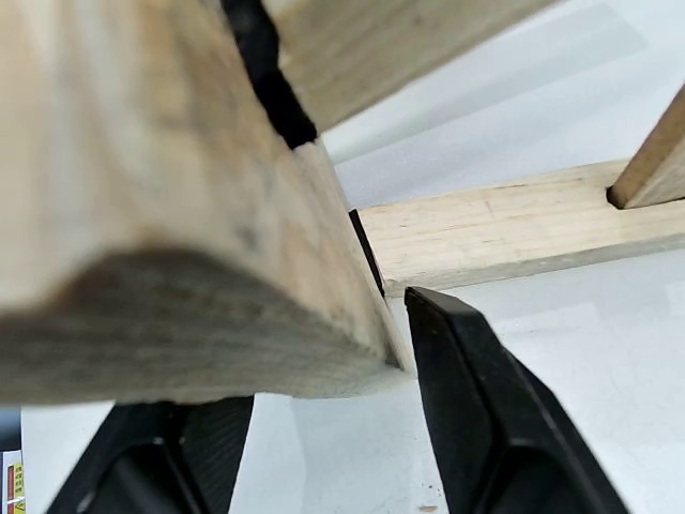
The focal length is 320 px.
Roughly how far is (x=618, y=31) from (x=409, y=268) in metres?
0.195

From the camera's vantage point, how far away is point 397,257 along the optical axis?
0.129 meters

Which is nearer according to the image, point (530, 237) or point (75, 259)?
point (75, 259)

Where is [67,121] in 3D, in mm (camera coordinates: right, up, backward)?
(-27, 16, -32)

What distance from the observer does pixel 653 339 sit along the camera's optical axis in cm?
12.4

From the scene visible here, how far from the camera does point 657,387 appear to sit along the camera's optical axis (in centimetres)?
11.9

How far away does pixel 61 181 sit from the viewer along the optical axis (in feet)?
0.103

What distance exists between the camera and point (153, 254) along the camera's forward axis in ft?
0.107

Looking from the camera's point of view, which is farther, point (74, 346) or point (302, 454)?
point (302, 454)

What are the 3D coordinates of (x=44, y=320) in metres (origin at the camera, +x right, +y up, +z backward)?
(-0.030, -0.004, -0.033)

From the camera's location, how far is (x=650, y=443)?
0.374 feet

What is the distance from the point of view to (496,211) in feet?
0.432

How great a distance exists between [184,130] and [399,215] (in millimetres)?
108

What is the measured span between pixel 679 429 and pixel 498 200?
10.4 cm

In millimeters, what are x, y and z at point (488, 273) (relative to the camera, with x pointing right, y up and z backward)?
(61, 1, -133)

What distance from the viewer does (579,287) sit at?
0.445 feet

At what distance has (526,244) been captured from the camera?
12.7 centimetres

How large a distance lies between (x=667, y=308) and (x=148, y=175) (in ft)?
0.581

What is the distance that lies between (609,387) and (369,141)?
0.163m

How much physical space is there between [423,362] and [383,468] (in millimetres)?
74

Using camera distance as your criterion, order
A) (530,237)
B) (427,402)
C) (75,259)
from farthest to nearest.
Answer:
(530,237)
(427,402)
(75,259)

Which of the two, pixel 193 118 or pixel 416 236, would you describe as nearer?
pixel 193 118

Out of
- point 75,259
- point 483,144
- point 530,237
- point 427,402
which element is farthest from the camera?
point 483,144
